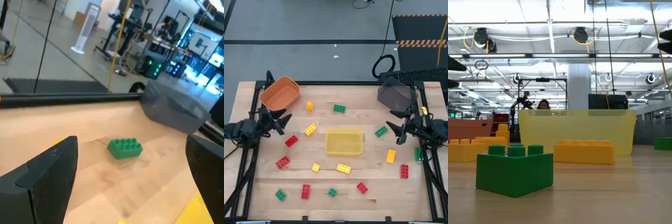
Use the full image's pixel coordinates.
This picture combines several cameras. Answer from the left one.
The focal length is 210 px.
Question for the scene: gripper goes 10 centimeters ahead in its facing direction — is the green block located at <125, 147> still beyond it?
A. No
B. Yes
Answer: B. Yes
